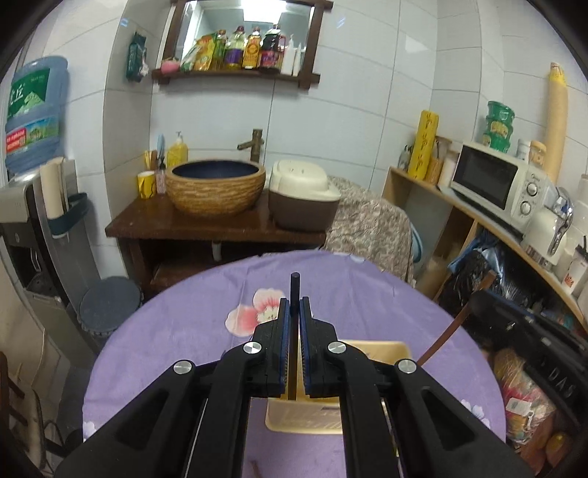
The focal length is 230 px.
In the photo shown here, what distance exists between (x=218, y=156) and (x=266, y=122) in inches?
10.98

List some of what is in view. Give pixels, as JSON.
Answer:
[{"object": "black chopstick", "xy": [294, 290]}]

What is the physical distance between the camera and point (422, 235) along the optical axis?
1.13 m

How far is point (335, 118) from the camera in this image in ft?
3.18

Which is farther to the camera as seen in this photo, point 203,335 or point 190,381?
point 203,335

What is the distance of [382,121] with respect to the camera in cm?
99.9

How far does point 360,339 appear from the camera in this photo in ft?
1.26

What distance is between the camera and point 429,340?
386mm

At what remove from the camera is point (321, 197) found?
2.130ft

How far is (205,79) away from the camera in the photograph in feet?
2.49

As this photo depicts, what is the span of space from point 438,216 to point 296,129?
845 mm

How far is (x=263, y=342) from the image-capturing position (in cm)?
8.6

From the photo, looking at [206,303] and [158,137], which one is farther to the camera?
[158,137]

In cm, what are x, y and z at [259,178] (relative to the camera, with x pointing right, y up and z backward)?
(-12.0, 23.3, -74.1)

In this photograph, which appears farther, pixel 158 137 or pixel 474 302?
pixel 158 137

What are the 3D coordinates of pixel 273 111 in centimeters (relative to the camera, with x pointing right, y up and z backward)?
(-9.9, 62.6, -90.6)

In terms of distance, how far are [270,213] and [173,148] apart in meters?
0.56

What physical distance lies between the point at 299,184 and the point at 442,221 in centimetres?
82.8
